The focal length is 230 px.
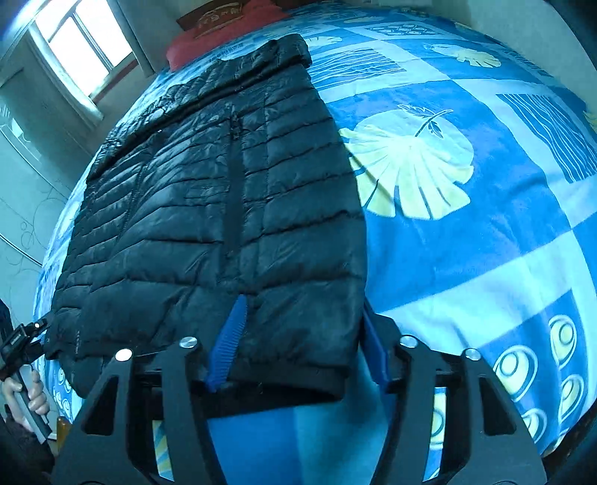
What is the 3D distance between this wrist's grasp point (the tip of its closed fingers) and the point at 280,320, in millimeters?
17

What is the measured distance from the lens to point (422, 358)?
64 millimetres

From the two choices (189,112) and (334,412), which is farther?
(189,112)

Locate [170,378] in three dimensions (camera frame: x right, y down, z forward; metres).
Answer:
(-0.042, 0.044, 0.056)

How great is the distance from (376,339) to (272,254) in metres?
0.08

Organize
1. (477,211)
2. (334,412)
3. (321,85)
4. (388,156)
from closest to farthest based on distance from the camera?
1. (334,412)
2. (477,211)
3. (388,156)
4. (321,85)

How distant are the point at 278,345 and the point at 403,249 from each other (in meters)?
0.09

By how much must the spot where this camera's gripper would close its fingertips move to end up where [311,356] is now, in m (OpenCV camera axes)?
(0.005, 0.020, -0.026)

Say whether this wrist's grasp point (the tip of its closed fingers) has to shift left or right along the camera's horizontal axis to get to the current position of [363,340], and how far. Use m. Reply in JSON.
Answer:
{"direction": "right", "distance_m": 0.029}

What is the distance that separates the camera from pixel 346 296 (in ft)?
0.36

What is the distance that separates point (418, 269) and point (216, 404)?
150 mm

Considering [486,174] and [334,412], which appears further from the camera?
[486,174]

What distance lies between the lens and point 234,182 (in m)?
0.18

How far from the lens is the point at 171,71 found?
0.99 m

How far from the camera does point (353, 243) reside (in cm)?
12.8

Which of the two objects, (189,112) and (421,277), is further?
(189,112)

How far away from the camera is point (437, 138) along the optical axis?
155 mm

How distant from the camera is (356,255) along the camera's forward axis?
0.12 meters

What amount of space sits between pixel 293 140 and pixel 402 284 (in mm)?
149

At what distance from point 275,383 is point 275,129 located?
21.1 centimetres

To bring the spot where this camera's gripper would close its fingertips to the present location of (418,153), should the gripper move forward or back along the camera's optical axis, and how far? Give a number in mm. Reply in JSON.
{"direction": "forward", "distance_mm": 26}

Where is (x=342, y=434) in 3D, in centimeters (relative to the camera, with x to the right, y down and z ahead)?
(2.4, 10.6, 9.2)

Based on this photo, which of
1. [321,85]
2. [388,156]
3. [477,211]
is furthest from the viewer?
[321,85]

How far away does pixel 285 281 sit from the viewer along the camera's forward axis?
0.13 metres

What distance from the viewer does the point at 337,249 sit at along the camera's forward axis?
0.13m

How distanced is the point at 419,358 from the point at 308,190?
12.7 centimetres

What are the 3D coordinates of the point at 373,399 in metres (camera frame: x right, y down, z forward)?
(0.040, 0.085, 0.098)
